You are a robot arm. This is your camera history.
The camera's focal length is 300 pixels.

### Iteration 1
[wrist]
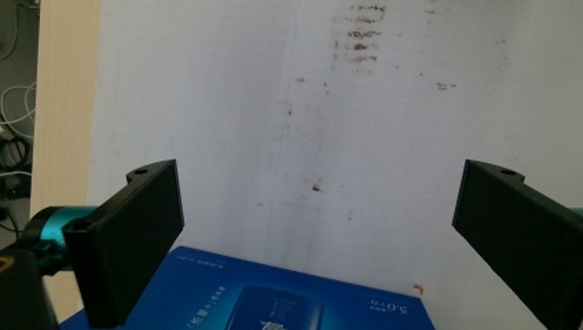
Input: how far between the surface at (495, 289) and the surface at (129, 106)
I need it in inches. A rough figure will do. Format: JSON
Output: {"value_in": 16}
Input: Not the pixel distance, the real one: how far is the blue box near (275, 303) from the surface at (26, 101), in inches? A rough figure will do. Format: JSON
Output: {"value_in": 52}
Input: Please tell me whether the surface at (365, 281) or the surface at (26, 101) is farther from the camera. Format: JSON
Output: {"value": "surface at (26, 101)"}

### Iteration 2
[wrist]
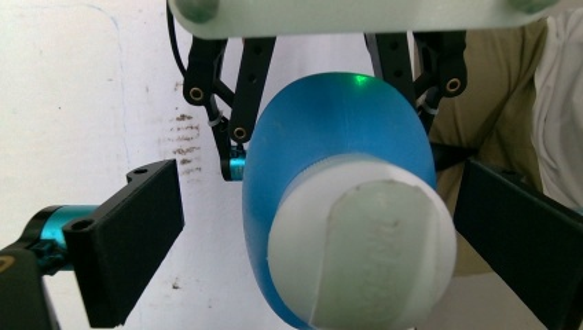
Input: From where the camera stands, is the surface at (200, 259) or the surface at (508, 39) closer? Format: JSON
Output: {"value": "surface at (200, 259)"}
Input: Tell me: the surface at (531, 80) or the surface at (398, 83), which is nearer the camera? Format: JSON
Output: {"value": "surface at (398, 83)"}
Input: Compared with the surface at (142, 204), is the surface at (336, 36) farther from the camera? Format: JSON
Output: {"value": true}

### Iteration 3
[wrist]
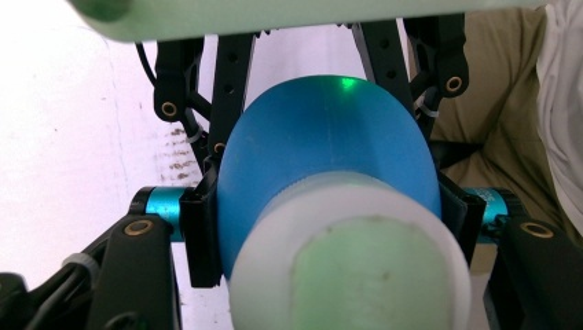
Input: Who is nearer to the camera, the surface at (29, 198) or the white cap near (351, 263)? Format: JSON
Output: {"value": "white cap near (351, 263)"}
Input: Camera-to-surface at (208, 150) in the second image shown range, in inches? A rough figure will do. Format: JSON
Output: {"value_in": 12}

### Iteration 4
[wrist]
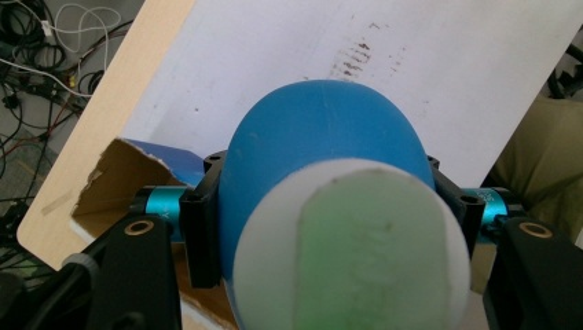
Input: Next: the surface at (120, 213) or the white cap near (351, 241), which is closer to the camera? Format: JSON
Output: {"value": "white cap near (351, 241)"}
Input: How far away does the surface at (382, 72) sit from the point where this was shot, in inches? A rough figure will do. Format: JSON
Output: {"value_in": 17}
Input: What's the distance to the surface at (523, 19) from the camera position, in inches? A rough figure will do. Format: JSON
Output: {"value_in": 16}
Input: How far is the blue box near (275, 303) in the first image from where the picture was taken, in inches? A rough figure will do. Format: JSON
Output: {"value_in": 9}
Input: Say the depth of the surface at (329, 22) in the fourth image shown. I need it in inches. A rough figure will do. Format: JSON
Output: {"value_in": 17}
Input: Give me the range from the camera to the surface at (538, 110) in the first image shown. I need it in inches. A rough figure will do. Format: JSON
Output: {"value_in": 10}
